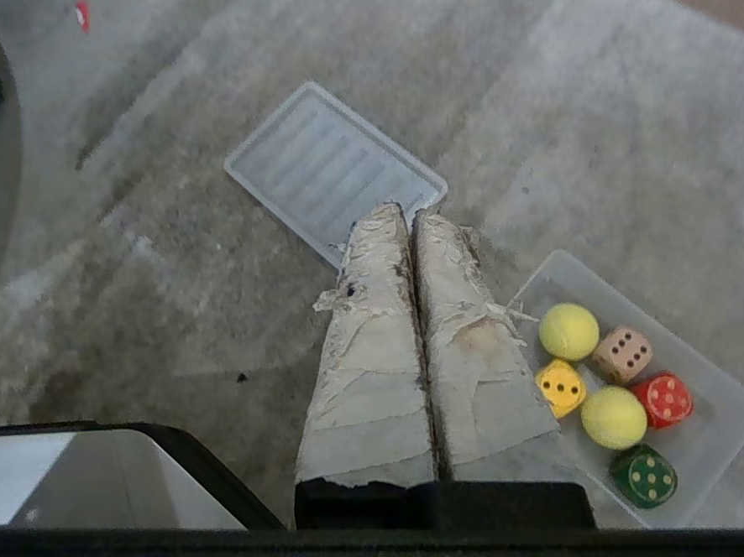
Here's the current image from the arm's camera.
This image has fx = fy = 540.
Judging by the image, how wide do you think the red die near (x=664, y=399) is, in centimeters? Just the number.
5.1
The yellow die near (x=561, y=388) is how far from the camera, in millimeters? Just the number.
584
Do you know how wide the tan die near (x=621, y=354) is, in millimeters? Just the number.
50
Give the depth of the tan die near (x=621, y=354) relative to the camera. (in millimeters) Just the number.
587
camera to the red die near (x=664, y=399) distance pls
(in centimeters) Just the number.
56.9
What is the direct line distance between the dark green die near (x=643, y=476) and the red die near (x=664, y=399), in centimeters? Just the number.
8.3
